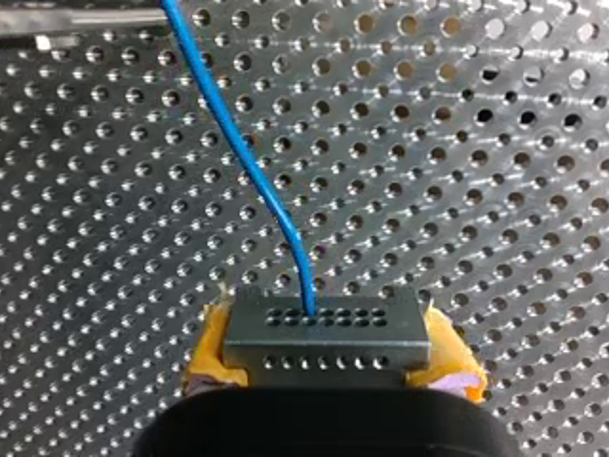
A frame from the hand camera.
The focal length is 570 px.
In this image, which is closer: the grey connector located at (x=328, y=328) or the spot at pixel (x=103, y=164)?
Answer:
It looks like the grey connector located at (x=328, y=328) is nearer.
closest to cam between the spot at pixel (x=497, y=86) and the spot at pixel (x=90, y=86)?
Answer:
The spot at pixel (x=497, y=86) is closest.
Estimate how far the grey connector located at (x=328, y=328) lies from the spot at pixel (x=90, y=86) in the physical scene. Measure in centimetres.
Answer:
Close to 24.9 centimeters.
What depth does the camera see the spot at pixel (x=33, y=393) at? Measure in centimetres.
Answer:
It's 40.3 centimeters away.
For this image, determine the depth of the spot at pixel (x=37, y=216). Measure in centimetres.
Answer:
That's 34.9 centimeters.
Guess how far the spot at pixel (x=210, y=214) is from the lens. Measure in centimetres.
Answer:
Somewhere near 32.7 centimeters.
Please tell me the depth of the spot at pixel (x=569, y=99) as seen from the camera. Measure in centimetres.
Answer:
Depth: 26.7 centimeters.
